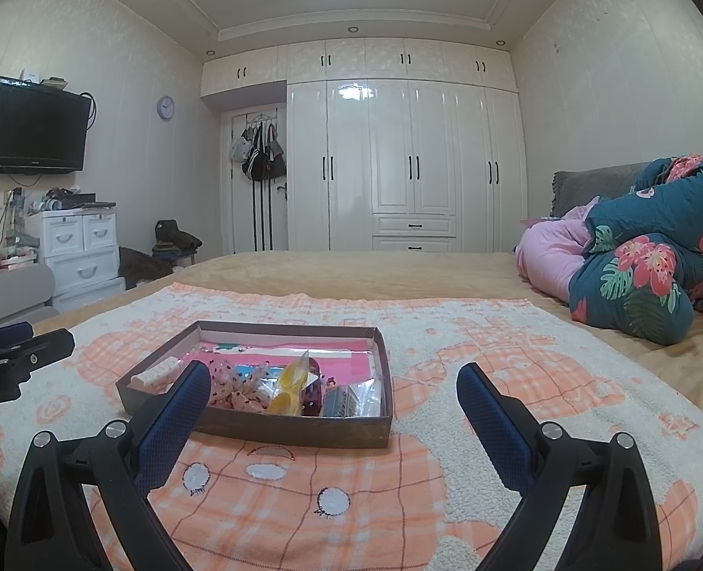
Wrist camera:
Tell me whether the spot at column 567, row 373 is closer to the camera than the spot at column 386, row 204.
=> Yep.
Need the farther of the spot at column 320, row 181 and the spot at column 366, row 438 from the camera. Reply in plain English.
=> Looking at the spot at column 320, row 181 and the spot at column 366, row 438, the one further back is the spot at column 320, row 181.
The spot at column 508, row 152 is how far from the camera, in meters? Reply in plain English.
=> The distance from the camera to the spot at column 508, row 152 comes out to 2.53 m.
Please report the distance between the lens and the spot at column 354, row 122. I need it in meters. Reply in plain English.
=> The z-distance from the camera to the spot at column 354, row 122 is 2.60 m.
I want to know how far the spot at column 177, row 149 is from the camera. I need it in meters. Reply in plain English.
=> The estimated depth of the spot at column 177, row 149 from the camera is 2.38 m.
